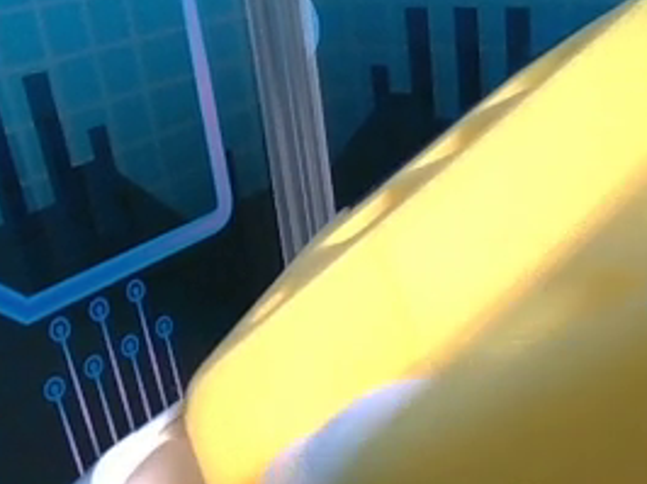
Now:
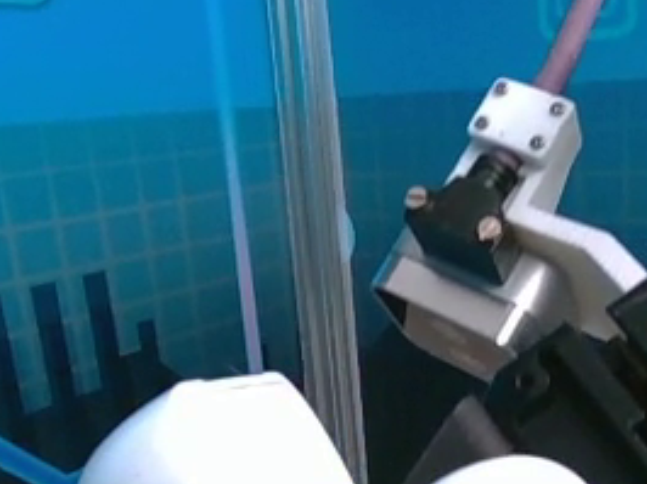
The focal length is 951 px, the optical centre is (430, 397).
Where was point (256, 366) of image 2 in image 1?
[221, 174]
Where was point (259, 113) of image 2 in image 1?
out of view
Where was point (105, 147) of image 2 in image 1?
out of view
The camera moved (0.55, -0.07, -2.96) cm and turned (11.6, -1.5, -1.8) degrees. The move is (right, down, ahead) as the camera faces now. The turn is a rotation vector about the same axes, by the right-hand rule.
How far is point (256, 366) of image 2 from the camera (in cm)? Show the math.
In image 1: (221, 174)
Lens distortion: small
Corrected for the turn = (221, 174) rotated by (-11.6, 1.5, 1.8) degrees = (256, 365)
Parallax in y = 365 - 366 = -1 px, too small to triangulate
Depth ≈ 83.6 cm
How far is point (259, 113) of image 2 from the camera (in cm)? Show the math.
In image 1: out of view, so can't triangulate
Depth ≈ 80.0 cm
